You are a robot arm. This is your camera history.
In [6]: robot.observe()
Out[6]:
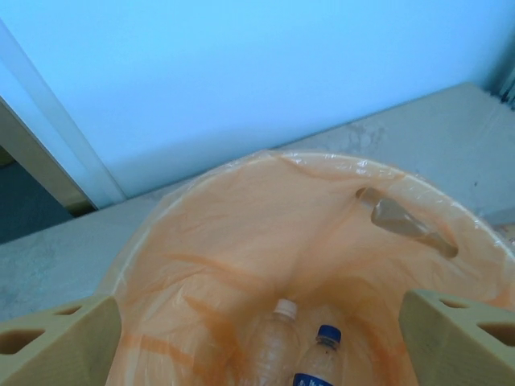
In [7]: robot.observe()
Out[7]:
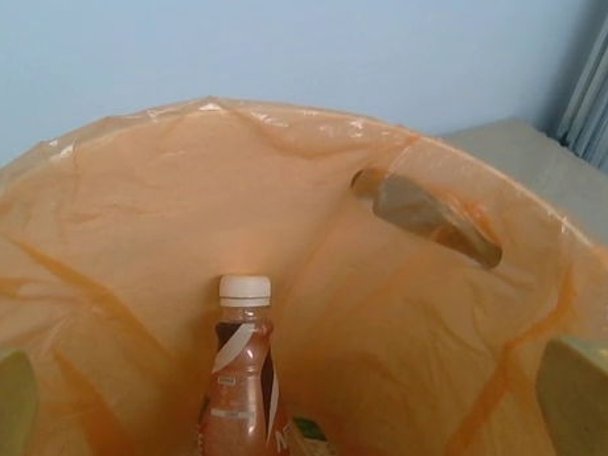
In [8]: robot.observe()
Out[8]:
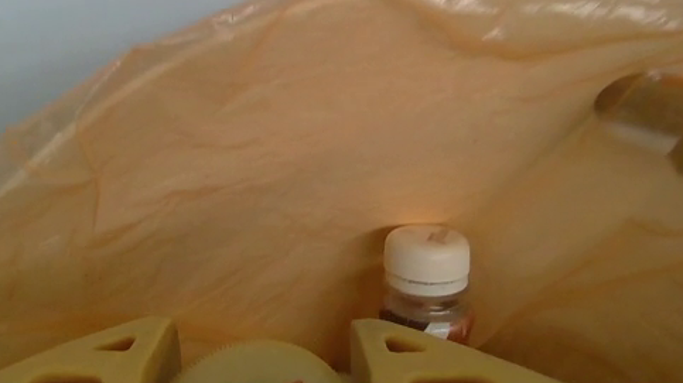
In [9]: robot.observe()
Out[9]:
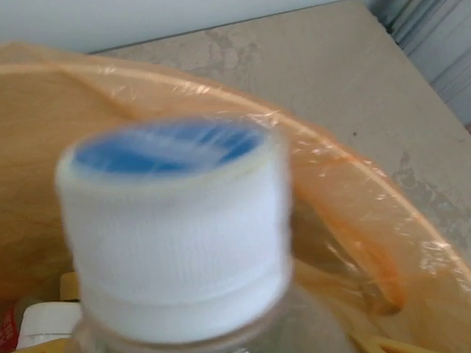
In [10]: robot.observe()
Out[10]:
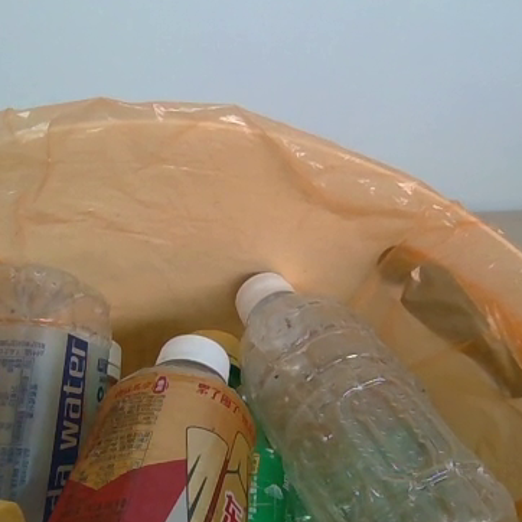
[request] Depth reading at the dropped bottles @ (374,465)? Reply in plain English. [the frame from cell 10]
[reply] Measured from the camera, the dropped bottles @ (374,465) is 18.2 centimetres away.
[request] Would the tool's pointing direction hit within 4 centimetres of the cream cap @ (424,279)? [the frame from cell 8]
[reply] no
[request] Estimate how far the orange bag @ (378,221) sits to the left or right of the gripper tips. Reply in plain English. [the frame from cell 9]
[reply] I need to move sideways to line up with the orange bag @ (378,221), and the move is 6.2 centimetres to the right.
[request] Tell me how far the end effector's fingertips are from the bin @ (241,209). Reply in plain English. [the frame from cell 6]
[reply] Measured at the fingertips, my distance to the bin @ (241,209) is 19.1 centimetres.
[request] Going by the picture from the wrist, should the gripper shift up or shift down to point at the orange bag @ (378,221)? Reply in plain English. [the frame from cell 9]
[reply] Aiming the end effector at the orange bag @ (378,221) requires, in the camera image, a move up.
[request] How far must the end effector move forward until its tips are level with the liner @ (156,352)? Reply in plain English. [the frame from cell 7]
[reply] In the gripper's forward direction, the gap from the tips to the liner @ (156,352) measures 18.6 centimetres.
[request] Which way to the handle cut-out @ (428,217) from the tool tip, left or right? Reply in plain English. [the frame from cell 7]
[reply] To line up with the handle cut-out @ (428,217), the gripper must shift right.
